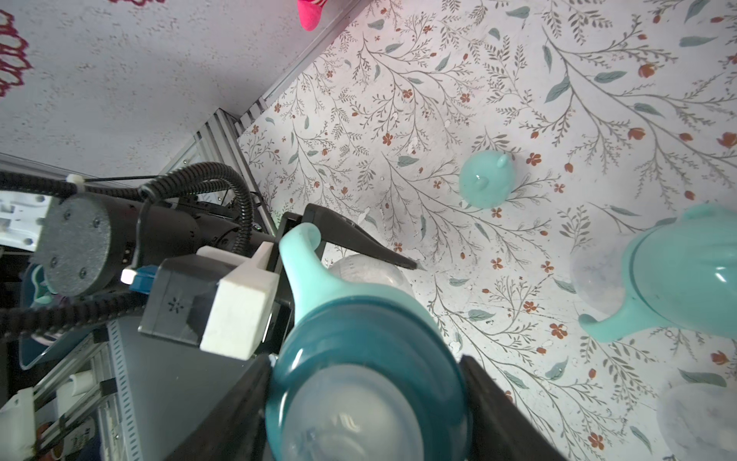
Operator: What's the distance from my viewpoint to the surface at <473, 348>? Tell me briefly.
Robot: 32.9 cm or so.
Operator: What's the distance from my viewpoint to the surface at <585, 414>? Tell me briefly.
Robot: 28.1 cm or so.
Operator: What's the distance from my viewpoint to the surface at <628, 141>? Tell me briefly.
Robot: 30.4 cm or so.
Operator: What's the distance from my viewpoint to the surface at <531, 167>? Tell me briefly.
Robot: 33.7 cm or so.
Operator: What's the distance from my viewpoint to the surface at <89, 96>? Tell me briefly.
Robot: 45.0 cm or so.
